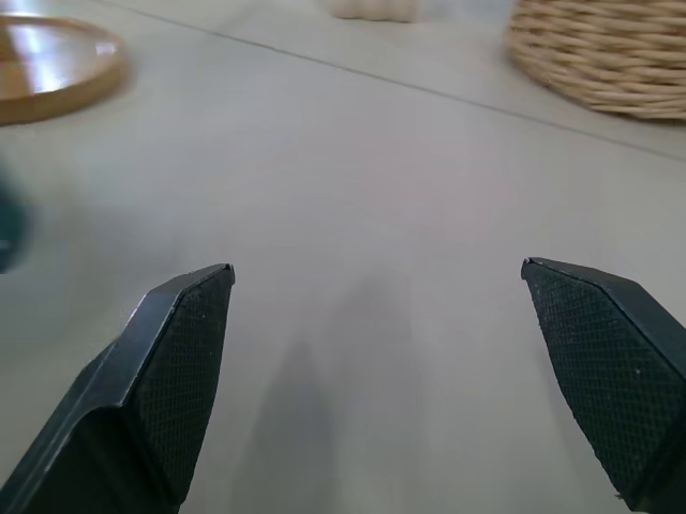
- Estimate how far pixel (269, 402) lies from pixel (324, 375) in the physical scene.
- 0.018m.
- Could you estimate how far pixel (531, 27) is from the camera?
- 0.301m.
- Tell me the distance between pixel (572, 317) and pixel (531, 27).
- 0.298m.
- Find the depth of pixel (572, 317).
- 0.082m.
- Pixel (387, 438) from pixel (639, 85), distance?
- 0.283m.
- which of pixel (324, 375) and pixel (639, 85) does the camera see from farther away
- Pixel (639, 85).
- What's the camera's distance to pixel (269, 402)?
- 0.111m.
- For this image, is the camera closer to pixel (387, 438) or not, when compared with pixel (642, 115)?
- Yes.
